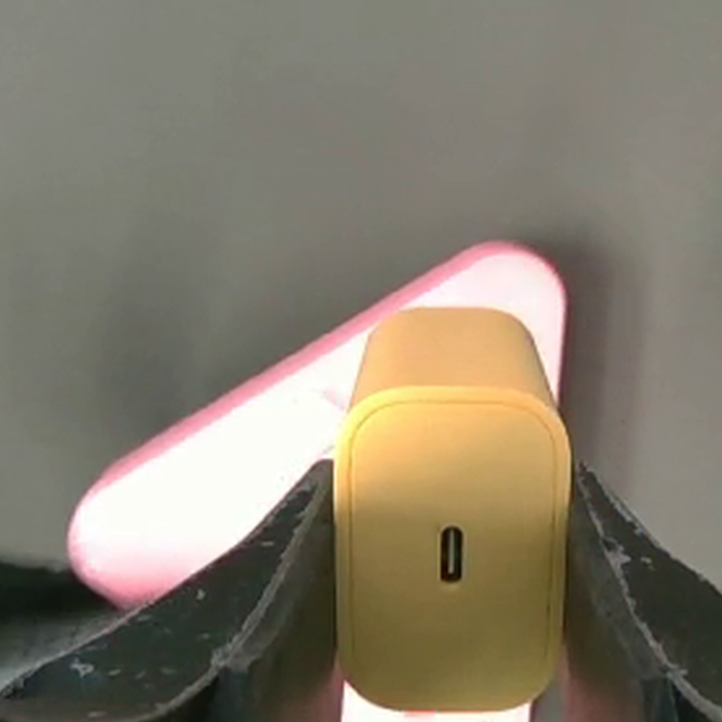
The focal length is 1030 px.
Prompt: Width of the yellow charger greater than 10 mm? Write 1 for yes and 0 for no.
Response: 1

Prompt: please estimate depth for the yellow charger
Measure in mm.
Response: 119

Prompt: Give me a length estimate for the yellow charger. Measure in mm.
Response: 55

